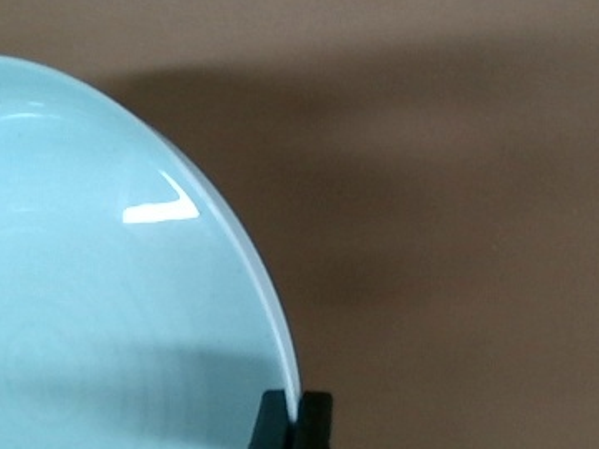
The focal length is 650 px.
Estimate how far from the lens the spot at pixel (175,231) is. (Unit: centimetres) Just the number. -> 18.9
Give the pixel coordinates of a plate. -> (24,313)
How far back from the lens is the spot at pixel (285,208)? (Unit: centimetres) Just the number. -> 31.6
